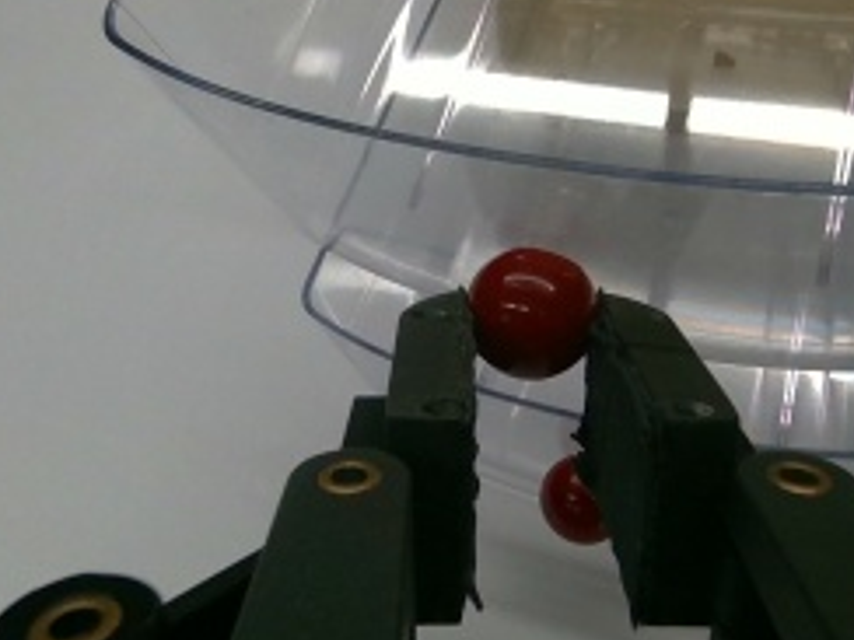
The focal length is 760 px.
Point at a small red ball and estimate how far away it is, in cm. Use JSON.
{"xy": [533, 295], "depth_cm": 10.7}
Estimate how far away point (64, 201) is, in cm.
28.6
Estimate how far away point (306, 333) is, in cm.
22.7
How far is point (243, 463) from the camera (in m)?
0.20
